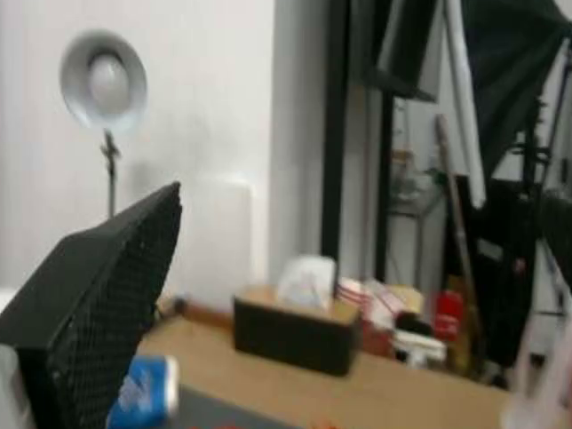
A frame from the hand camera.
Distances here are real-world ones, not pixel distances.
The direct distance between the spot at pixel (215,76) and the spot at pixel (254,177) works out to 0.183 m.
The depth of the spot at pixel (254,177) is 0.912 m.
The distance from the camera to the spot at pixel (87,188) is 1.124 m.
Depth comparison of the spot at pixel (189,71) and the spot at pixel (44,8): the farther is the spot at pixel (44,8).
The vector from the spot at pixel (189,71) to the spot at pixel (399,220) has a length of 1.196 m.
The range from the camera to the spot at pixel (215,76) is 0.922 m.
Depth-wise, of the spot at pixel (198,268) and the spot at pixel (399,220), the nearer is the spot at pixel (198,268).
